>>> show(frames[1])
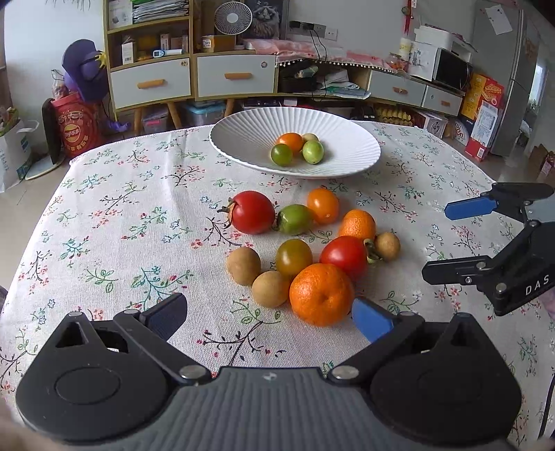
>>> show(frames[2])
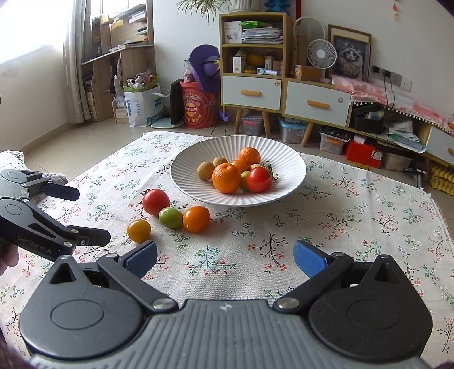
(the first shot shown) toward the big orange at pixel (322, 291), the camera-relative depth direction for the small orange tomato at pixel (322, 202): closer
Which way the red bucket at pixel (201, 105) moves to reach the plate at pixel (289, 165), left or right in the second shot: right.
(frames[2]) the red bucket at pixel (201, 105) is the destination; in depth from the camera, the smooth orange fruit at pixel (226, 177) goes farther
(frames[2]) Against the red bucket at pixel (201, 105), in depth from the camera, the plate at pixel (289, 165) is closer.
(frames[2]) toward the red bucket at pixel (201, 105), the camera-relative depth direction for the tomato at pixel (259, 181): farther
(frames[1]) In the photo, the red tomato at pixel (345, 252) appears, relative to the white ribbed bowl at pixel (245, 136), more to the right.
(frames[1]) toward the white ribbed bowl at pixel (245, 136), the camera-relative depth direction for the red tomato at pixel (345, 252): farther
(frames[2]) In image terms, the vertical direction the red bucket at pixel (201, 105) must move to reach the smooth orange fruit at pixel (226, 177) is down.
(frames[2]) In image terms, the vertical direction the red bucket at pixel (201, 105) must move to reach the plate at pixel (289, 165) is down.
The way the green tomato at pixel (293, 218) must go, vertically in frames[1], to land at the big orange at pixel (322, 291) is down.
